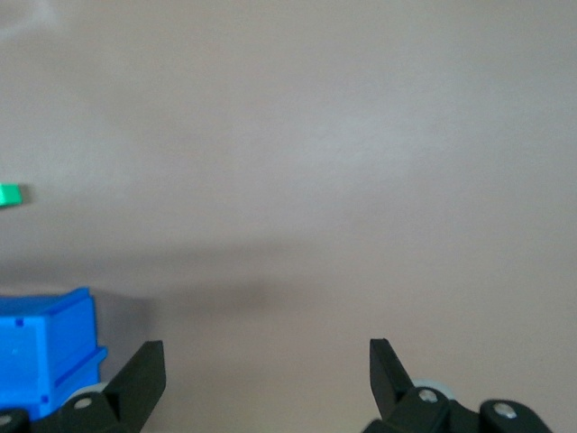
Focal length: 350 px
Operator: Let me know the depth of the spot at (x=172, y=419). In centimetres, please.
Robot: 67.3 cm
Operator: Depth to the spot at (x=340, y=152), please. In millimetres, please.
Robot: 608 mm
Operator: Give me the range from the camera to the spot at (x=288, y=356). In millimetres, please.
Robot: 650 mm
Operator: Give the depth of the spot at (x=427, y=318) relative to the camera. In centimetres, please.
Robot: 63.1 cm
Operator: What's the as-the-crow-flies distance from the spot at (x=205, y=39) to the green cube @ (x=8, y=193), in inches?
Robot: 17.3 in
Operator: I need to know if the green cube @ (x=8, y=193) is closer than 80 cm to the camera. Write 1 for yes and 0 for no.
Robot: 1
